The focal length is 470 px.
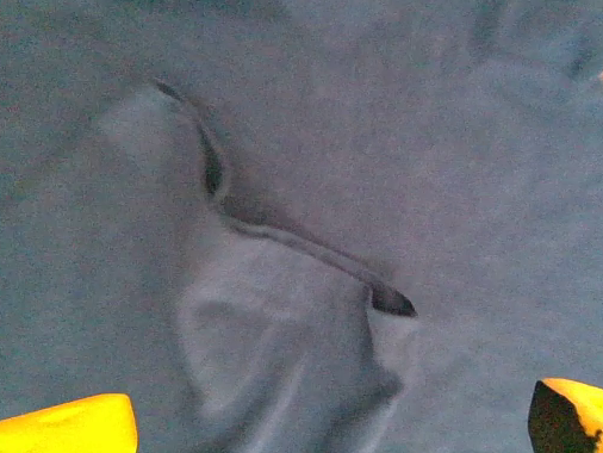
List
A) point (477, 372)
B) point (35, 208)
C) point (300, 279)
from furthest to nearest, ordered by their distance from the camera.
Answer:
point (477, 372)
point (300, 279)
point (35, 208)

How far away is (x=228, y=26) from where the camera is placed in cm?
16.3

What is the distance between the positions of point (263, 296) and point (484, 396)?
11.2 cm

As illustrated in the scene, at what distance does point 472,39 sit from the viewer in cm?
18.5

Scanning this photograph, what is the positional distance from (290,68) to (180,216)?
66mm

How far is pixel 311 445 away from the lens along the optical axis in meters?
0.19

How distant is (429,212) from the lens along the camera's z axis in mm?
188

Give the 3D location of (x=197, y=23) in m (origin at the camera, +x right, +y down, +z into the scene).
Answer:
(-0.035, -0.069, 0.160)

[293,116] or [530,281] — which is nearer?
[293,116]

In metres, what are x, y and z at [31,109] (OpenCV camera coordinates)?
(-0.085, -0.037, 0.152)

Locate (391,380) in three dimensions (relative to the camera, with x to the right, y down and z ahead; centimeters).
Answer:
(3.8, 6.4, 19.3)

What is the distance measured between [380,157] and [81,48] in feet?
0.36

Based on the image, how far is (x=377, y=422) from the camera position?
0.19 meters

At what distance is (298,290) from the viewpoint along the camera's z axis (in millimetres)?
179

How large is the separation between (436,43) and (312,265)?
0.10 metres

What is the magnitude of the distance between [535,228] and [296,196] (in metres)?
0.11

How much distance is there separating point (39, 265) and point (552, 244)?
205mm

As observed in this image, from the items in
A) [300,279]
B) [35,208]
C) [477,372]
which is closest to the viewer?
[35,208]

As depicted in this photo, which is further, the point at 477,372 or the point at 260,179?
the point at 477,372

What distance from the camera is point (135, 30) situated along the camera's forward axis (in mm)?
156

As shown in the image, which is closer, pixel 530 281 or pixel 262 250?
pixel 262 250

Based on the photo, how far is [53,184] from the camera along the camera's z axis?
15.6 centimetres

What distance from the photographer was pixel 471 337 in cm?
20.0
